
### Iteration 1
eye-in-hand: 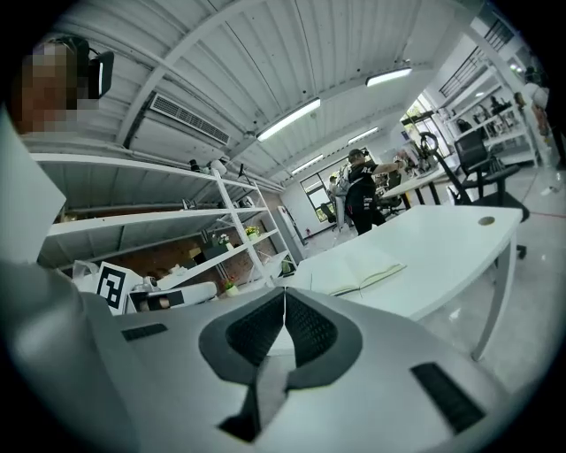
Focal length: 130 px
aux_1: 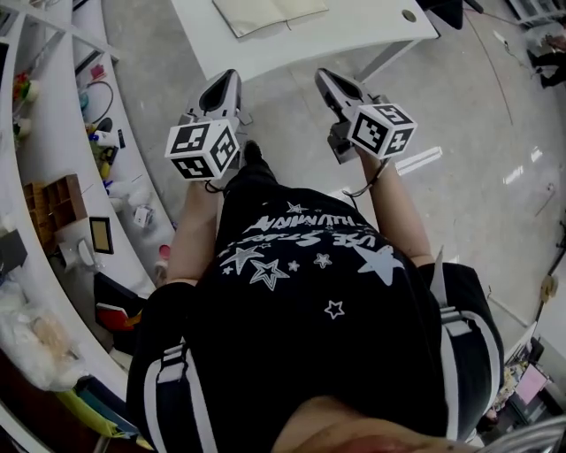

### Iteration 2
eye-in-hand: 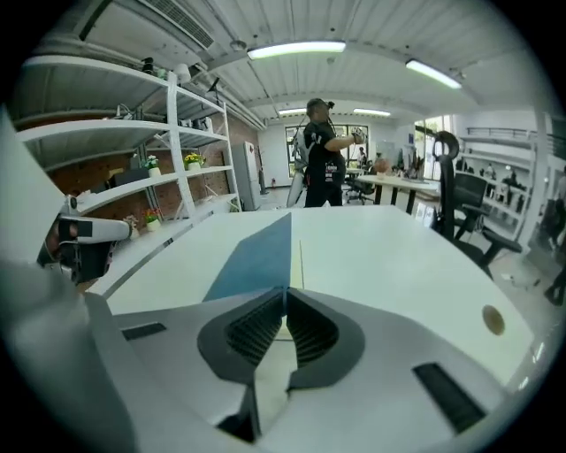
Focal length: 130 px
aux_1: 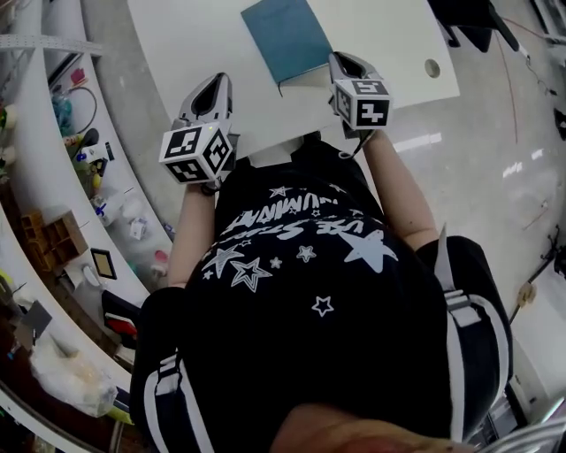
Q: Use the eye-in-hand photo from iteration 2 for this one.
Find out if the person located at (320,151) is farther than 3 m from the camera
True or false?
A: false
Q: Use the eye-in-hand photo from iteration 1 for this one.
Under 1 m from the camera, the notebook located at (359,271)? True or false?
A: true
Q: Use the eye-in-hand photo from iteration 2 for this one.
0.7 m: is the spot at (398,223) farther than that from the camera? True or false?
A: false
